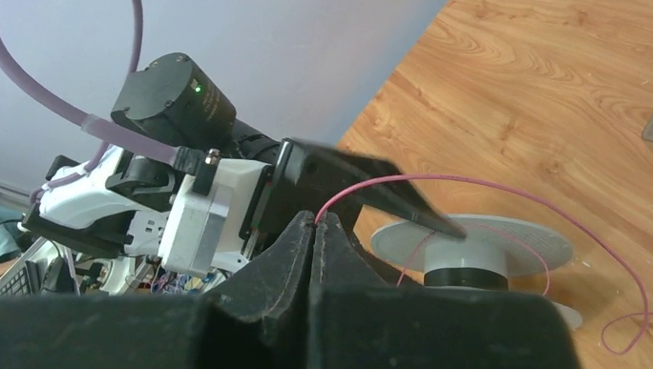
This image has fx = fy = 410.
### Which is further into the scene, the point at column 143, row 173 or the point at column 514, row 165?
The point at column 514, row 165.

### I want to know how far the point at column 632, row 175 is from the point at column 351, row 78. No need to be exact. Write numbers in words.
Fifty-three centimetres.

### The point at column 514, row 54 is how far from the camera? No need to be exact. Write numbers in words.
Sixty-one centimetres.

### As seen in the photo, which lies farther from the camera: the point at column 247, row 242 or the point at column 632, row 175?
The point at column 632, row 175.

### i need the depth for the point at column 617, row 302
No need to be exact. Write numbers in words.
Forty centimetres.

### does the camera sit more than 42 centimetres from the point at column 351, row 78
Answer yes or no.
Yes.

